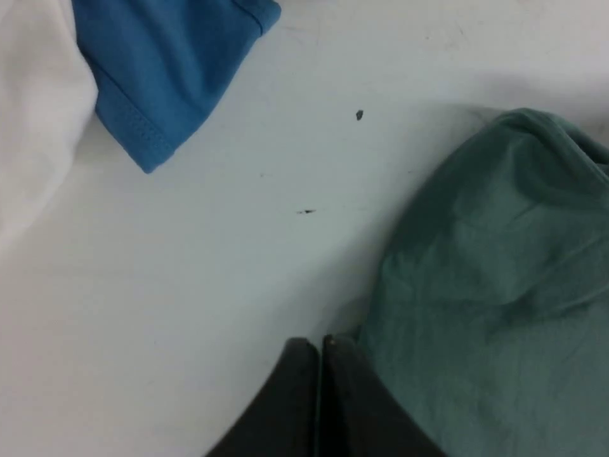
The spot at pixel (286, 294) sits 24.9 centimeters from the camera.
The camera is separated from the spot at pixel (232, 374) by 24.7 centimeters.
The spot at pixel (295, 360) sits 10.2 centimeters from the camera.
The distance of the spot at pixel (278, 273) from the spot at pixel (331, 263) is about 2.4 centimeters.
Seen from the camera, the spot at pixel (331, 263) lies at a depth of 25.1 centimeters.
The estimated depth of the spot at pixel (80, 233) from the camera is 23.0 centimeters.
